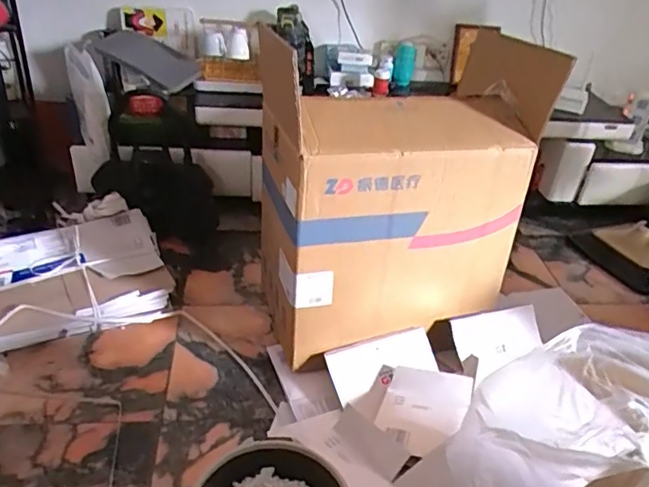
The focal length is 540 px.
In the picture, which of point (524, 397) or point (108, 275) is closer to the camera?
point (524, 397)

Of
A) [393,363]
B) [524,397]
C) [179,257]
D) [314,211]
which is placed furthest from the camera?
[179,257]

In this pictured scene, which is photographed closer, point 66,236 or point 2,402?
point 2,402

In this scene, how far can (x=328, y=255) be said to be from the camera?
1.159 m

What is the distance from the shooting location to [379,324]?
1.289 metres

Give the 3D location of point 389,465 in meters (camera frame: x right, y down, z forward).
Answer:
(0.126, 0.432, 1.058)

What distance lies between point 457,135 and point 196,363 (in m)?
0.803

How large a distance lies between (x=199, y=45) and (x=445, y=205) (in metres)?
1.095

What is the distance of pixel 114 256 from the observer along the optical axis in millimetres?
1405

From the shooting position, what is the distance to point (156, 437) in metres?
1.132

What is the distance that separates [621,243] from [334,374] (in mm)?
1164

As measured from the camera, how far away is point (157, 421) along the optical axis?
1.171 m

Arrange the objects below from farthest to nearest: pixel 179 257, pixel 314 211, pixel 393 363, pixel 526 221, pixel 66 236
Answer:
pixel 526 221
pixel 179 257
pixel 66 236
pixel 393 363
pixel 314 211

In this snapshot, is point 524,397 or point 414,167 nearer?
point 524,397

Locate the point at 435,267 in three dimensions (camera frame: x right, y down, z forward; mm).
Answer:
(257, 56, 1255)

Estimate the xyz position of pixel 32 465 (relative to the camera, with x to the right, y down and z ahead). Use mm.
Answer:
(-567, 430, 1054)

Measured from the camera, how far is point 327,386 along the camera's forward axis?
4.120 feet

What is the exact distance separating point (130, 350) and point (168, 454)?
315 mm

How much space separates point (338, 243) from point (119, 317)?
58.1cm

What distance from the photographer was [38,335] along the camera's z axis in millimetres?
1258

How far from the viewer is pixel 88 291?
52.19 inches

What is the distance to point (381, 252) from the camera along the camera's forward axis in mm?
1195

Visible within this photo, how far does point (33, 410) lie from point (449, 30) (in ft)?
5.910
